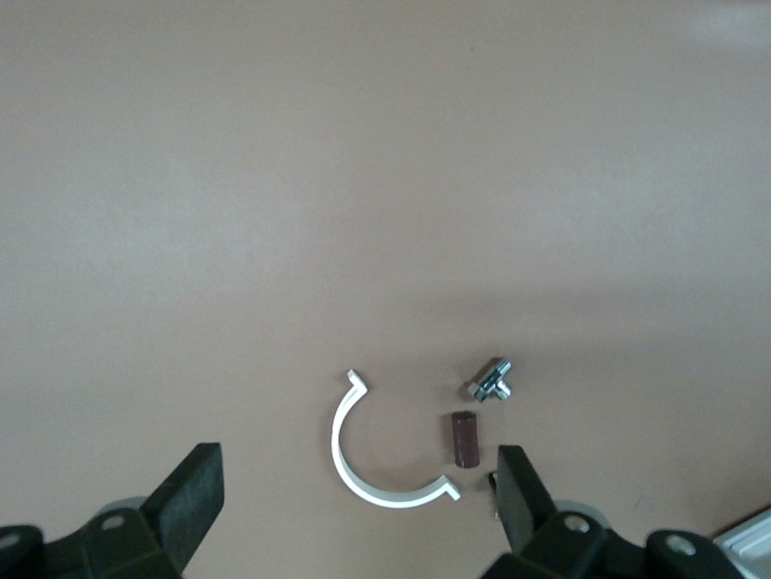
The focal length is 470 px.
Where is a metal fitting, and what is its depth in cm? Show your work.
Location: (488, 382)
Opposite edges: (489, 362), (489, 396)
Apparent span = 396 - 362 = 34 px
True span: about 4.1 cm
Depth = focal length * true span / apparent span = 470 * 4.1 / 34 = 56.7 cm
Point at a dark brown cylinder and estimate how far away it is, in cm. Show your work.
Location: (464, 421)
Opposite edges: (463, 411), (467, 467)
Apparent span = sqrt((467 - 463)^2 + (467 - 411)^2) = 56 px
True span: about 6.6 cm
Depth = focal length * true span / apparent span = 470 * 6.6 / 56 = 55.4 cm
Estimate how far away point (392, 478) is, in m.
0.570
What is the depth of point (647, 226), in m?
0.575
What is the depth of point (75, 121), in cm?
50.8
